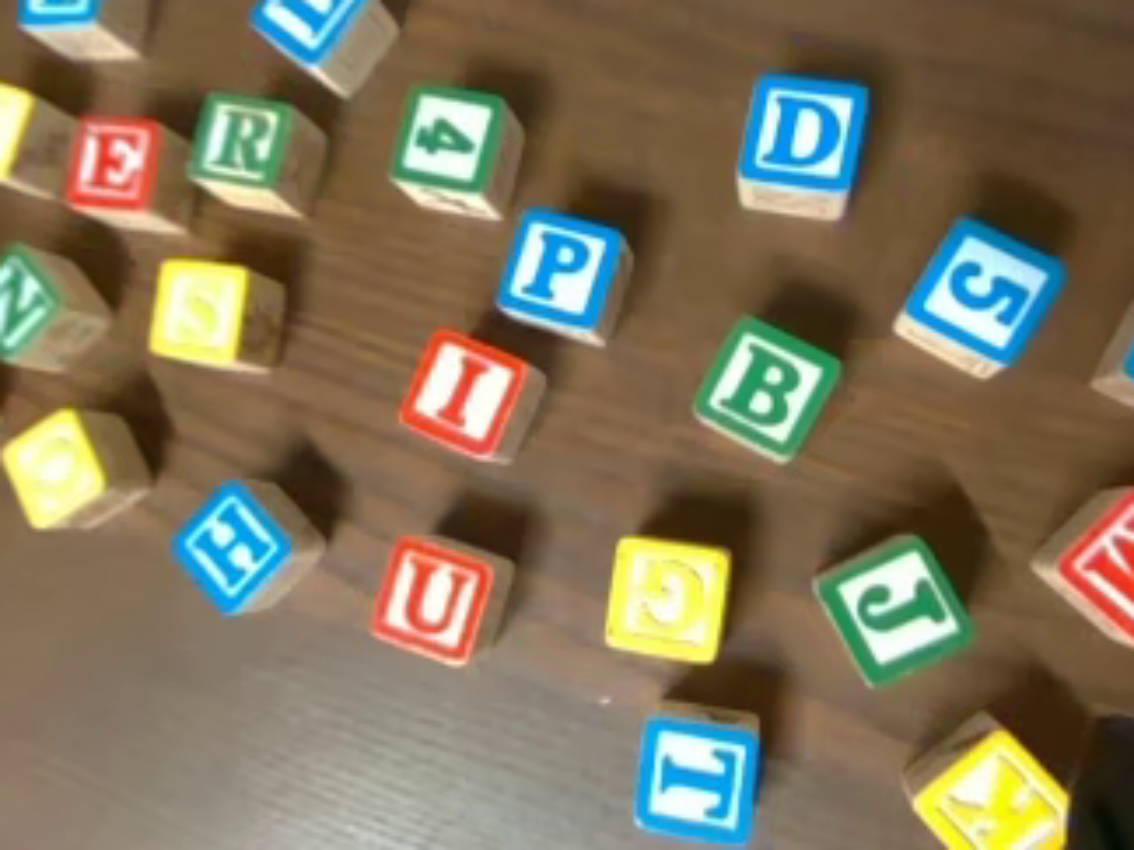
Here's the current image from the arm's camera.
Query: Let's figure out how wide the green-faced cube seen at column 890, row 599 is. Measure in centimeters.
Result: 3.0
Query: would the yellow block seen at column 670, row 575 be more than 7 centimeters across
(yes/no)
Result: no
